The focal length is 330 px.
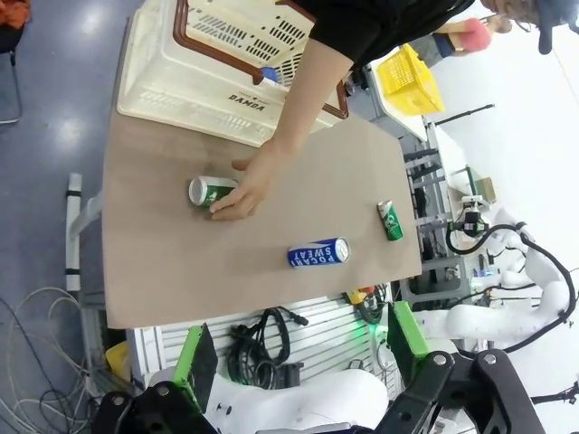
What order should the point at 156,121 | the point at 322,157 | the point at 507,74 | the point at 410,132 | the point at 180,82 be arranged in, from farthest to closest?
the point at 507,74, the point at 410,132, the point at 322,157, the point at 156,121, the point at 180,82

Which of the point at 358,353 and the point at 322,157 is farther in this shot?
the point at 358,353

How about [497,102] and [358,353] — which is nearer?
[358,353]

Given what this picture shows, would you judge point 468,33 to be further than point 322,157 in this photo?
Yes

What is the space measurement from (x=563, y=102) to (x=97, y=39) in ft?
15.59

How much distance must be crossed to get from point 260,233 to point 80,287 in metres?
0.83

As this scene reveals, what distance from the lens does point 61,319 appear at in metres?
0.96

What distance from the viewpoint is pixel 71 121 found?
111.9cm

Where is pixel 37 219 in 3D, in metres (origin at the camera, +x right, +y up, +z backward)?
(-0.942, 0.011, -0.968)

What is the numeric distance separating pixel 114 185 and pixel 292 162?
0.45 m

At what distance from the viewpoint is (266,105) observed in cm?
54.5

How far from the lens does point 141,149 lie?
1.668 ft

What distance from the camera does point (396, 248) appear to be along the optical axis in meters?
1.14

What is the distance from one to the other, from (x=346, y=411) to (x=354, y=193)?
27.17 inches

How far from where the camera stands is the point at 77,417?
861 millimetres

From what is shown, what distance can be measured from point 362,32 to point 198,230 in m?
0.45

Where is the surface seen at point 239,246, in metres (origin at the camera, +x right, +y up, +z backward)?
(-0.098, -0.047, -0.628)

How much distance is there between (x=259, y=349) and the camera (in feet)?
2.46

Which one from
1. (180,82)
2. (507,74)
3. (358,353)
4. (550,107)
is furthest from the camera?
(507,74)

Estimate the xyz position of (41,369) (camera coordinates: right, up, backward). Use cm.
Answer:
(-89.3, -52.8, -84.5)

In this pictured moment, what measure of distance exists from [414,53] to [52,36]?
1.74 metres

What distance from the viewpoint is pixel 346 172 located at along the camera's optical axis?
0.98 m

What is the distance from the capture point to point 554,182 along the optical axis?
3134mm
